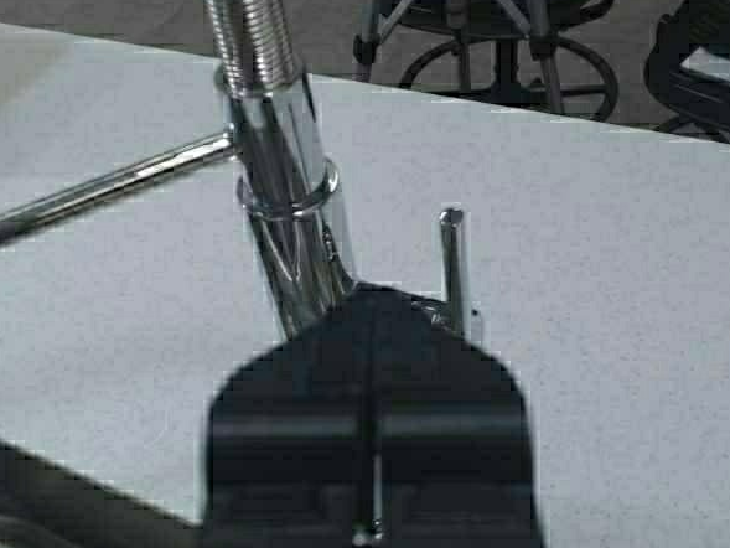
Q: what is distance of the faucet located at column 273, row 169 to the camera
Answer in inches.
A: 11.3 in.
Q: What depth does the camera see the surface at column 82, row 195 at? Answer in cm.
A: 28.0 cm.
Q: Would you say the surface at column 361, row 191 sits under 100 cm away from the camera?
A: Yes.
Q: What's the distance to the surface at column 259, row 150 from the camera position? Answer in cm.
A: 28.0 cm.
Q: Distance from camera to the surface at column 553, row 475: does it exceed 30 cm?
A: Yes.
